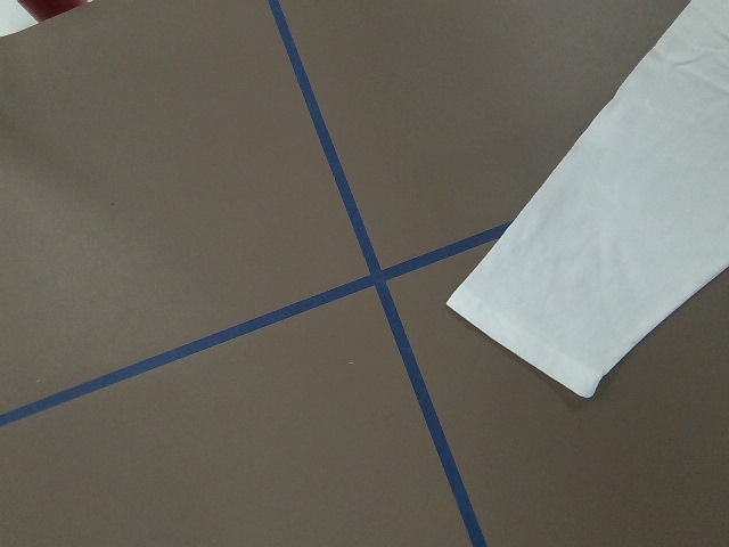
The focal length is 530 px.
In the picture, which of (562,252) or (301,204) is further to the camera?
(301,204)

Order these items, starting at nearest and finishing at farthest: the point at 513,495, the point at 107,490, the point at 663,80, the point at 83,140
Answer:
the point at 513,495
the point at 107,490
the point at 663,80
the point at 83,140

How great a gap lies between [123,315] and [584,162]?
423 millimetres

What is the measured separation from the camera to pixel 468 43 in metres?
0.497

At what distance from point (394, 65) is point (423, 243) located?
7.01 inches

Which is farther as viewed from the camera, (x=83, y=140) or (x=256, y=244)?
(x=83, y=140)

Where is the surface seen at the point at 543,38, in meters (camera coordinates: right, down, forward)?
(0.165, -0.220, 0.489)

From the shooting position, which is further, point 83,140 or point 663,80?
point 83,140

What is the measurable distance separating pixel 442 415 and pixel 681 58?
14.90 inches

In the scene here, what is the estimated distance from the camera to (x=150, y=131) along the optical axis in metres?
0.511

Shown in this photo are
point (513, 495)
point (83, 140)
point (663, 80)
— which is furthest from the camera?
point (83, 140)

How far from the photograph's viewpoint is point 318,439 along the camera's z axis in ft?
1.389

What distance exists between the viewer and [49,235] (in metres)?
0.496

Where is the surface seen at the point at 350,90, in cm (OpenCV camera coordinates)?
(-1.4, -17.5, 49.8)

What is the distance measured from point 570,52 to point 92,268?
18.79 inches

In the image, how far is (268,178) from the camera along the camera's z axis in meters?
0.485

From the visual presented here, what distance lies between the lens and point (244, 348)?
0.449m

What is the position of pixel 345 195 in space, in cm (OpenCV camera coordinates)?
(-1.7, -7.2, 47.3)

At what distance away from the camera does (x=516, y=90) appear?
0.479 meters

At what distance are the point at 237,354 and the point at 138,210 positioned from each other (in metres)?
0.170

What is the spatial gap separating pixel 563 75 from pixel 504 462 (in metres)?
0.339

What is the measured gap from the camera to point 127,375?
0.454 metres

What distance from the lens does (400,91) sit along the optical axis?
0.492 metres
